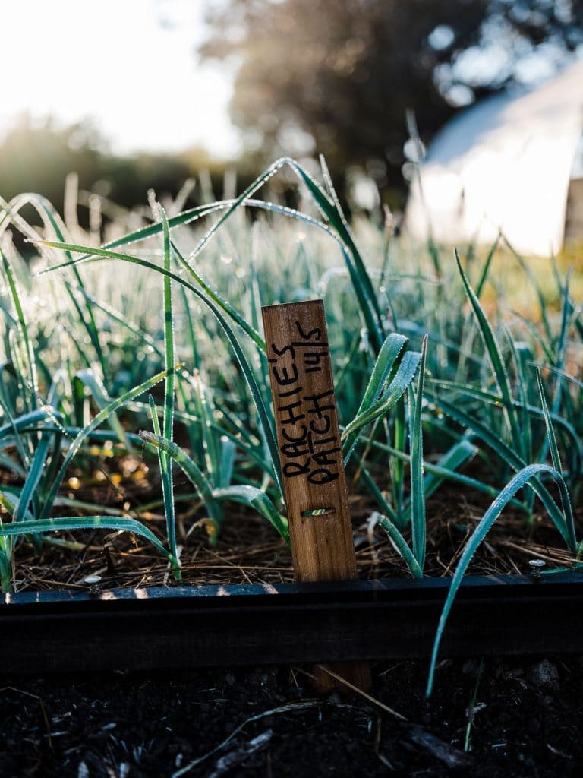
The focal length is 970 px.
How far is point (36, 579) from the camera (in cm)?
70.3
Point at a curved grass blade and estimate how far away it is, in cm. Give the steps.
Position in the image: (226, 329)
Edges: (44, 240), (280, 492)
Apparent size = sqrt((280 - 44)^2 + (492 - 240)^2) = 345 px
Actual size ≈ 22.5 cm
Depth = focal length * actual size / apparent size = 970 * 22.5 / 345 = 63.3 cm
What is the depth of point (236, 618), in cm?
62.9
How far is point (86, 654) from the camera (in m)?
0.633
